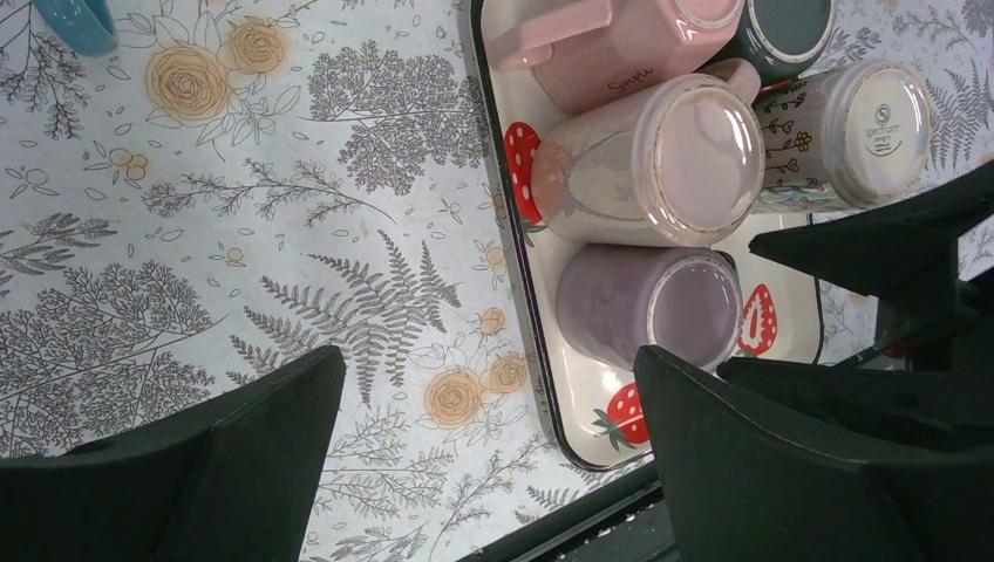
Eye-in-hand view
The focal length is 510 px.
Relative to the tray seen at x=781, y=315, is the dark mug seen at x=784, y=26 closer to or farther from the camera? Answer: closer
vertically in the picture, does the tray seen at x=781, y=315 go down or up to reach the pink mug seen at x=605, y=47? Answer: up
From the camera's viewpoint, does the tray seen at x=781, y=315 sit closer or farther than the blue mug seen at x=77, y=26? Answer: farther
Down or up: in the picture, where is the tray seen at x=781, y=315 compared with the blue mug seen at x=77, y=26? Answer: down
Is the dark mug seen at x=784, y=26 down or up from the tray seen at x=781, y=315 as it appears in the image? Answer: up
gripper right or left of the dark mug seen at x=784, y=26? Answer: left
